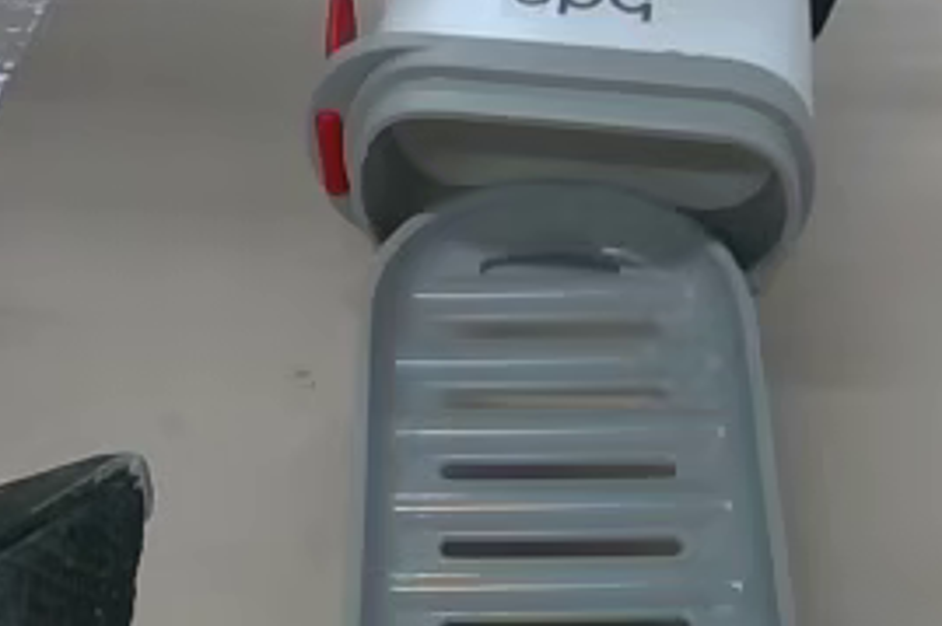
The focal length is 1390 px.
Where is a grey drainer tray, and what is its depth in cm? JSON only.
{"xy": [572, 624], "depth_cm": 18.2}
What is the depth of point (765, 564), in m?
0.19
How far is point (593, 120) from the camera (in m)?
0.20
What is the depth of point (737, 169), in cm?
21.3
